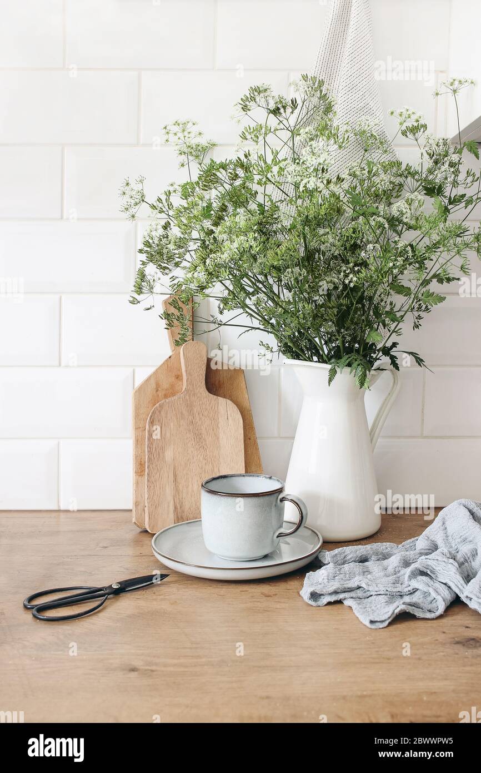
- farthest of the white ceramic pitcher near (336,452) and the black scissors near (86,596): the white ceramic pitcher
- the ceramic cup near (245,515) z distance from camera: 0.993 m
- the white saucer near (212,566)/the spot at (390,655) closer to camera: the spot at (390,655)
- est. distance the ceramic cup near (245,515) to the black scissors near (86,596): 0.200 m
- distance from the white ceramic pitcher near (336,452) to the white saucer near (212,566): 0.238 m
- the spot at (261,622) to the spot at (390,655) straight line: 0.141 m
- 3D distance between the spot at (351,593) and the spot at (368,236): 0.429 m
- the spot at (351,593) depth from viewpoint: 0.957 m
